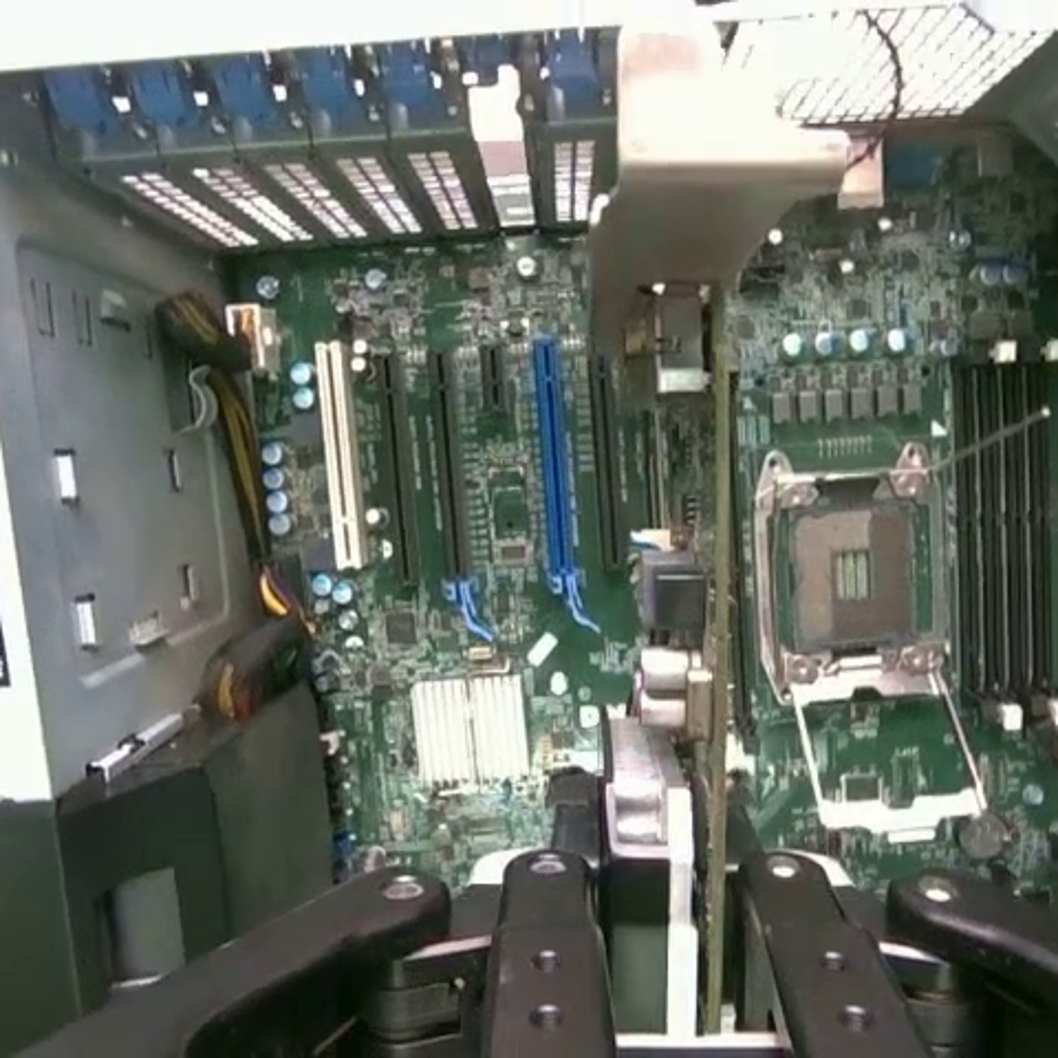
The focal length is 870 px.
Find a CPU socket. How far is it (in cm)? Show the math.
Pixel: (849, 541)
Edge pixels: (844, 472), (858, 692)
Size in pixels = √((858 - 844)² + (692 - 472)²) = 220 px
Actual size ≈ 8.8 cm
Depth = focal length · actual size / size in pixels = 870 · 8.8 / 220 = 34.8 cm
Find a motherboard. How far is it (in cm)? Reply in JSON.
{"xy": [492, 490], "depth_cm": 34.4}
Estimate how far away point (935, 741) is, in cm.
35.8
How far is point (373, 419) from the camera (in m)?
0.340
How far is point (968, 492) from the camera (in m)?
0.346
